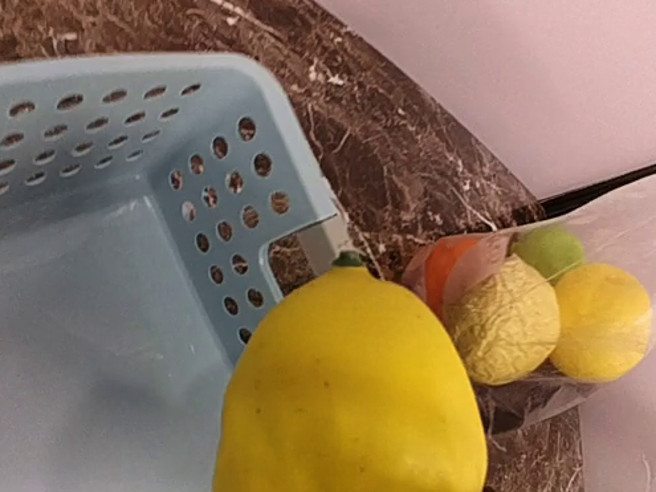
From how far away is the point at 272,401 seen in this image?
70 millimetres

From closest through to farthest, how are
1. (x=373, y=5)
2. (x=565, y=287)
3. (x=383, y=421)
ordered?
(x=383, y=421) → (x=565, y=287) → (x=373, y=5)

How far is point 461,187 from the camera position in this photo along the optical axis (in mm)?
483

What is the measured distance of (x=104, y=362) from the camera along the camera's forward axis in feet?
0.527

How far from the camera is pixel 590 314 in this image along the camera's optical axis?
234mm

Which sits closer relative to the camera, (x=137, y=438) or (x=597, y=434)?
(x=137, y=438)

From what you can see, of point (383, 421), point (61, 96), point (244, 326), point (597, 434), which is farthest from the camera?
point (597, 434)

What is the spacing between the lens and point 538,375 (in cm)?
25.9

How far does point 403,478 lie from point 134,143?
0.149 metres

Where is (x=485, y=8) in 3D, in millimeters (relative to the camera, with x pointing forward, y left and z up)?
(418, -164, 253)

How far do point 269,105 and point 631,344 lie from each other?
240 mm

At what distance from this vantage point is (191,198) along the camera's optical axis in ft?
0.604

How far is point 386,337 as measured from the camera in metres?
0.074

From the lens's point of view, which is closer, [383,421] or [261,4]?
[383,421]

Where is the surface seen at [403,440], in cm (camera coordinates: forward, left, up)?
(6.6, -1.2, -3.1)

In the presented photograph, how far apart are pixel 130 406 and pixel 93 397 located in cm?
1.6

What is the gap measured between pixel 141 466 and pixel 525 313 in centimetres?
19.7

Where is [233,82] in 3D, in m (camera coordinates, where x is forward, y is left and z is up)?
(0.149, 0.033, 0.057)

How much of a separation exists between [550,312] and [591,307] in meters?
0.035

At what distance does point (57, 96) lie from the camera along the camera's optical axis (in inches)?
4.04

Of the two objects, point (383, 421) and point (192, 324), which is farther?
point (192, 324)

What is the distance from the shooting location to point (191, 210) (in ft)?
0.632

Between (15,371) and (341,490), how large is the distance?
135 millimetres
